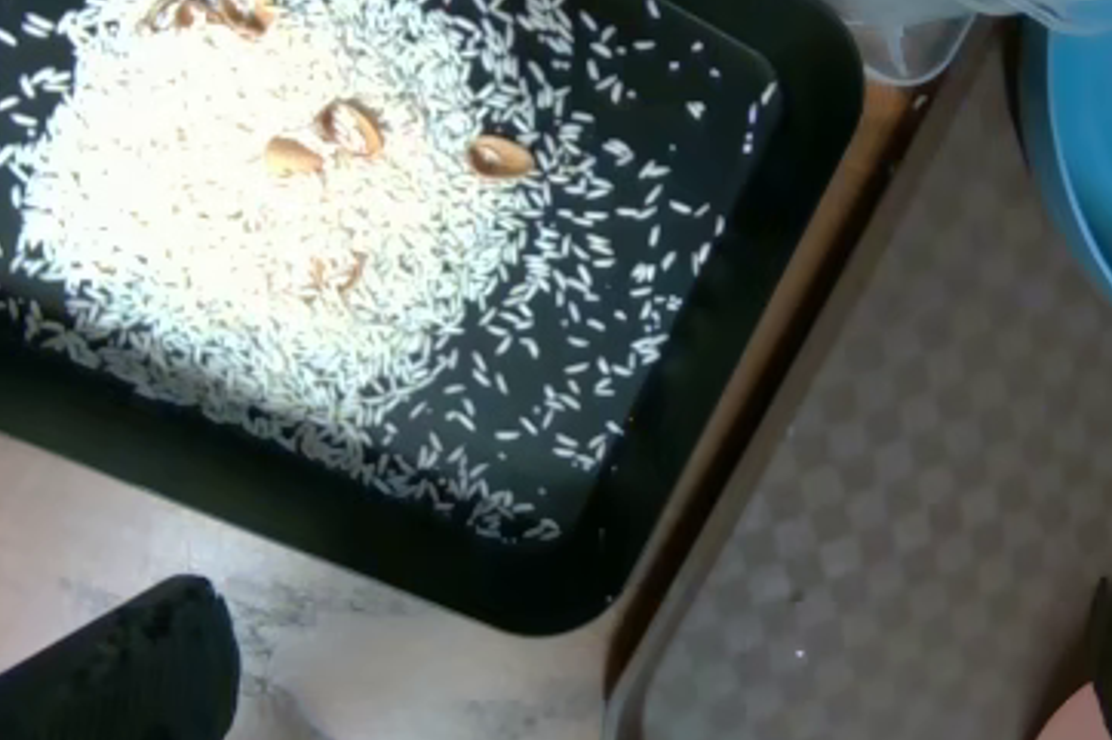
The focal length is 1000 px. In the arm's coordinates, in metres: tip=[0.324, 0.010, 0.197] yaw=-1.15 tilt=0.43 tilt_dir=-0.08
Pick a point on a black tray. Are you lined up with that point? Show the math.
Black tray: pixel (744, 348)
Where the gripper would land: (500, 331)
Offset right in the picture ≈ 0.069 m
Offset up in the picture ≈ -0.005 m
Picture right, in the arm's axes = (cos(yaw), sin(yaw)) = (cos(-1.15), sin(-1.15)) = (0.408, -0.913)
Picture up, in the arm's axes = (-sin(yaw), cos(yaw)) = (0.913, 0.408)
Move = offset right × picture right + offset up × picture up = 0.069 × (0.408, -0.913) + (-0.005) × (0.913, 0.408) = (0.024, -0.065) m
New position = tip + move = (0.324, 0.010) + (0.024, -0.065) = (0.348, -0.055) m
Distance to move = √(0.024² + (-0.065)²) = 0.069 m
Lined up (within 0.02 m)? 0.069 ≥ 0.02, so no
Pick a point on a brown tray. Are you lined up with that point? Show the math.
Brown tray: pixel (953, 489)
Where the gripper would land: (500, 331)
Offset right in the picture ≈ 0.148 m
Offset up in the picture ≈ -0.056 m
Picture right, in the arm's axes = (cos(yaw), sin(yaw)) = (cos(-1.15), sin(-1.15)) = (0.408, -0.913)
Picture up, in the arm's axes = (-sin(yaw), cos(yaw)) = (0.913, 0.408)
Move = offset right × picture right + offset up × picture up = 0.148 × (0.408, -0.913) + (-0.056) × (0.913, 0.408) = (0.009, -0.158) m
New position = tip + move = (0.324, 0.010) + (0.009, -0.158) = (0.333, -0.148) m
Distance to move = √(0.009² + (-0.158)²) = 0.158 m
Lined up (within 0.02 m)? 0.158 ≥ 0.02, so no
